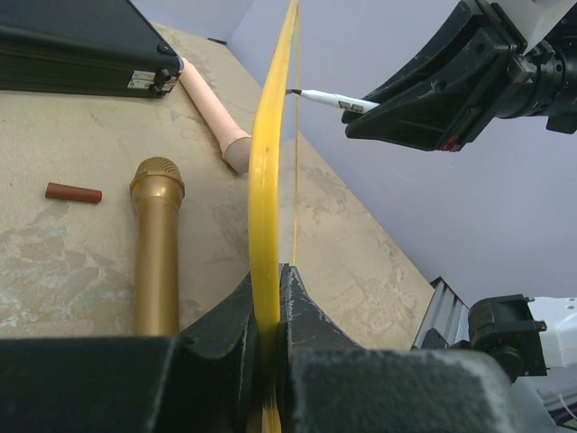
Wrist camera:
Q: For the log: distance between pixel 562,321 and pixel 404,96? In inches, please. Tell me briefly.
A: About 12in.
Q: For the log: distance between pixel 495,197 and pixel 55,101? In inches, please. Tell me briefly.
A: About 27in.
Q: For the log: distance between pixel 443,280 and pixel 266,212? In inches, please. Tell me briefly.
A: About 28in.
